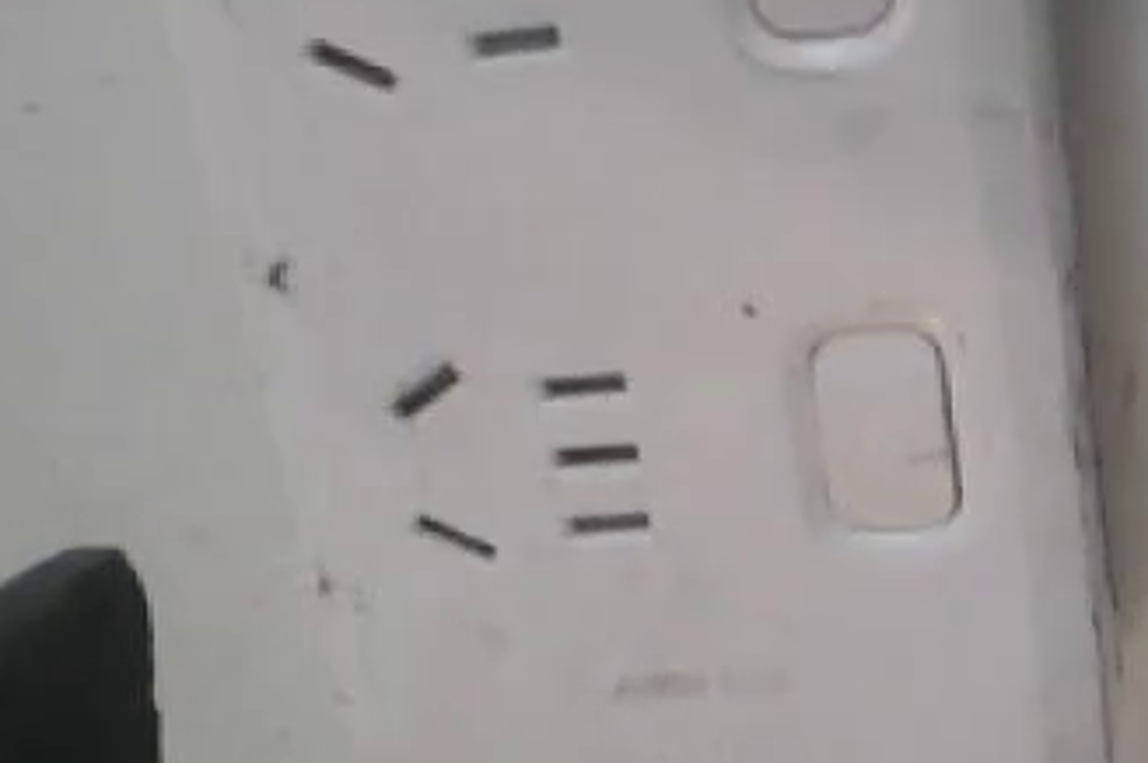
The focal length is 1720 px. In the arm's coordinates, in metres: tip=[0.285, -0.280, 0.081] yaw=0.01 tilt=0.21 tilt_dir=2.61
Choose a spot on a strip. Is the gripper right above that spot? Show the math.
Strip: pixel (631, 260)
Where the gripper would land: (865, 534)
Offset right in the image ≈ -0.019 m
Offset up in the image ≈ 0.022 m
Image right, in the arm's axes = (cos(yaw), sin(yaw)) = (cos(0.01), sin(0.01)) = (1.000, 0.010)
Image up, in the arm's axes = (-sin(yaw), cos(yaw)) = (-0.010, 1.000)
Move = offset right × image right + offset up × image up = -0.019 × (1.000, 0.010) + 0.022 × (-0.010, 1.000) = (-0.019, 0.022) m
New position = tip + move = (0.285, -0.280) + (-0.019, 0.022) = (0.266, -0.258) m
Length of the move = √((-0.019)² + 0.022²) = 0.029 m
Lined up (within 0.02 m)? 0.029 ≥ 0.02, so no
